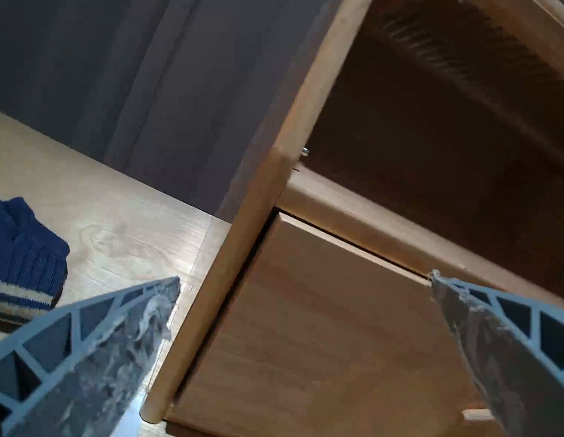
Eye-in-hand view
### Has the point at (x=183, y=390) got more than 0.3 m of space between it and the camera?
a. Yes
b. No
b.

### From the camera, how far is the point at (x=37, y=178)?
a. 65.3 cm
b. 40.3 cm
b.

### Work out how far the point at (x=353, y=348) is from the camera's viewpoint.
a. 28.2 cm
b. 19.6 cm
b.

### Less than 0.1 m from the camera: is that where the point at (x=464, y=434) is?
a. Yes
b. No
b.

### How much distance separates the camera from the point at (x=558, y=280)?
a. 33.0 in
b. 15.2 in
b.

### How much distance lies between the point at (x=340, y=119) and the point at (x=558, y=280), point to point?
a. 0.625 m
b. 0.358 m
b.

